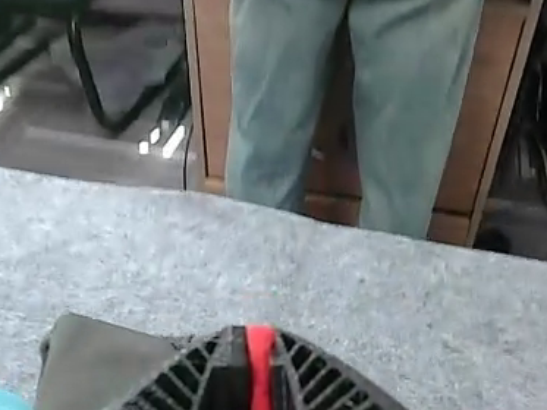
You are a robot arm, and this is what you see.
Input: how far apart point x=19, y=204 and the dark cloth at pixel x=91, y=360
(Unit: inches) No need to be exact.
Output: Approximately 7 inches.
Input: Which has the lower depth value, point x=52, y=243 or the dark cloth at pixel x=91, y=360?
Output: The dark cloth at pixel x=91, y=360.
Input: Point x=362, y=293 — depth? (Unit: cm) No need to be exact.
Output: Approximately 37 centimeters.
